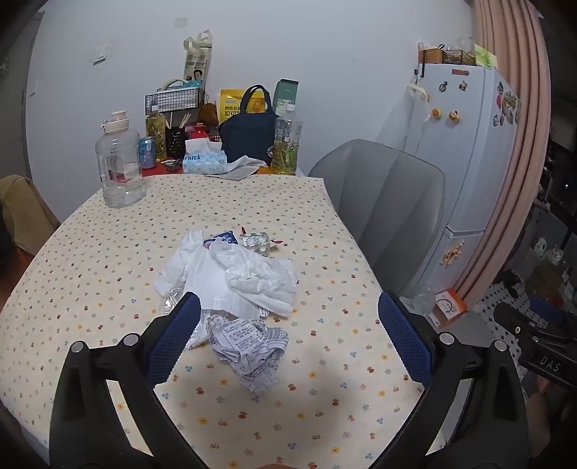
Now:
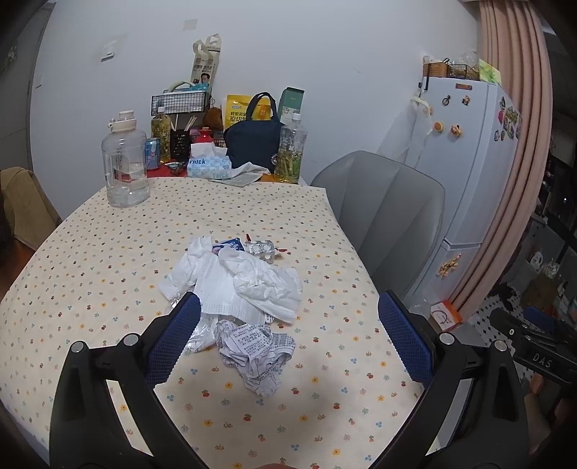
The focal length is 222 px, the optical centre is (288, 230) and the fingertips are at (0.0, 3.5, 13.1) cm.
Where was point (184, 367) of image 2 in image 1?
[179, 365]
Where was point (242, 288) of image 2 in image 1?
[234, 281]
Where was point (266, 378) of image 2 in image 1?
[261, 374]
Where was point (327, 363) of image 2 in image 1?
[325, 357]
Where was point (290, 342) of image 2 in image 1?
[284, 337]
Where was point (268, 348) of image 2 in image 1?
[261, 343]
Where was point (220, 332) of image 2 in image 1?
[211, 328]
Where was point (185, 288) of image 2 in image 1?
[178, 284]
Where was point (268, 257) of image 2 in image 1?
[264, 250]
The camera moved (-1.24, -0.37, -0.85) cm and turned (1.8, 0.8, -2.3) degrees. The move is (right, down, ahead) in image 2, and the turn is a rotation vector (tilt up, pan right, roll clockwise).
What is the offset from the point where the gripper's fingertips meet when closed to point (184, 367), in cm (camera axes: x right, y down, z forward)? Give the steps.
In image 1: (179, 365)
Lens distortion: too large to triangulate
Depth by eye ≈ 17.9 cm
Right of the camera ≈ -10.8 cm
Down from the camera ≈ 14.2 cm
From the fingertips = (right, down, depth) - fingertips = (-10.8, 14.2, 17.9) - (0.0, 3.5, 13.1) = (-10.8, 10.7, 4.8) cm
Between the fingers? no
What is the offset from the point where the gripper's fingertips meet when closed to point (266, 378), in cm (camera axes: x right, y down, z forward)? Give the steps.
In image 1: (261, 374)
Lens distortion: too large to triangulate
Depth by eye ≈ 17.4 cm
Right of the camera ≈ -2.0 cm
Down from the camera ≈ 13.8 cm
From the fingertips = (right, down, depth) - fingertips = (-2.0, 13.8, 17.4) - (0.0, 3.5, 13.1) = (-2.0, 10.3, 4.3) cm
Between the fingers? no
